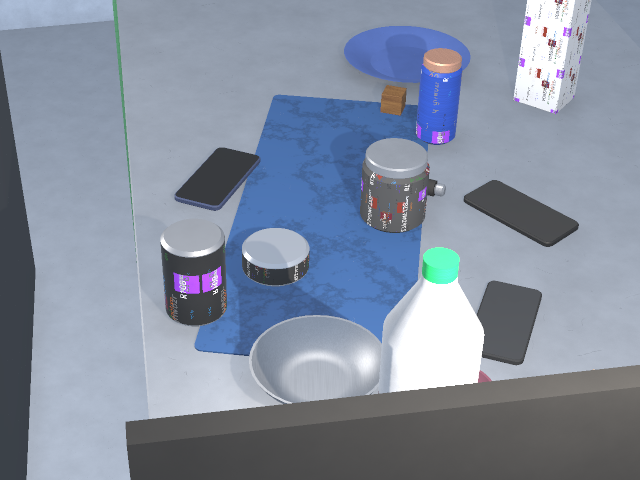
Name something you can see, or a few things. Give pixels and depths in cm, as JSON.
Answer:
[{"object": "plate", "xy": [398, 51], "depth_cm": 191.6}]

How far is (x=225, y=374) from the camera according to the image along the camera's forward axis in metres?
1.25

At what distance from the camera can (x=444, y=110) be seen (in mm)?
1628

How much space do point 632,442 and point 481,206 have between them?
2.614 feet

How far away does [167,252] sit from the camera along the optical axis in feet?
4.14

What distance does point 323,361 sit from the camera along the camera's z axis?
4.153 feet

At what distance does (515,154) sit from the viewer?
1655 millimetres

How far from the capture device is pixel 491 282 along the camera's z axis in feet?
4.55

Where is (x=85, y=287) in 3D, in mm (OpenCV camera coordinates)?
(-565, 114, 2676)

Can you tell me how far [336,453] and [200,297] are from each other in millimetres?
606

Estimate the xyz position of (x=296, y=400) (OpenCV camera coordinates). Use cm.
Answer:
(-2.6, 17.5, 121.4)

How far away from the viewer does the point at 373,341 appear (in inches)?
49.31

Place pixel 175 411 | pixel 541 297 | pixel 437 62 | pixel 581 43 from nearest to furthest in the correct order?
pixel 175 411 < pixel 541 297 < pixel 437 62 < pixel 581 43

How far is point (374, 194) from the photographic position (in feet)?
4.76

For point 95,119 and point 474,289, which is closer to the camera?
point 474,289

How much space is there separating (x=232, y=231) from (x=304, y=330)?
9.75 inches

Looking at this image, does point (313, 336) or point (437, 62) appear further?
point (437, 62)

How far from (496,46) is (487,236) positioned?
1.906 feet
